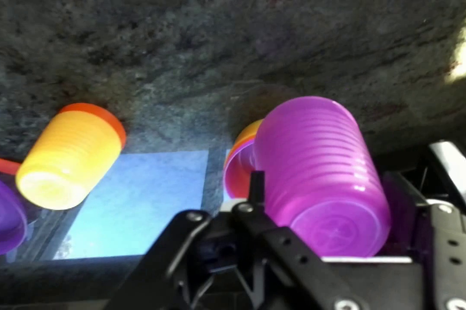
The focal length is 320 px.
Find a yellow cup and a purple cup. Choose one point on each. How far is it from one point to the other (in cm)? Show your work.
Yellow cup: pixel (73, 153), depth ≈ 29.9 cm
Purple cup: pixel (325, 197), depth ≈ 13.9 cm
Offset across the image ≈ 20.8 cm
Depth offset = 29.9 − 13.9 = 16.0 cm
Straight-line distance = √(offset across the image² + depth offset²) = √(20.8² + 16.0²) = 26.2 cm
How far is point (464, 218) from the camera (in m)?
0.125
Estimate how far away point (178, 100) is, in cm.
35.4
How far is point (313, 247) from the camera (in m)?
0.152
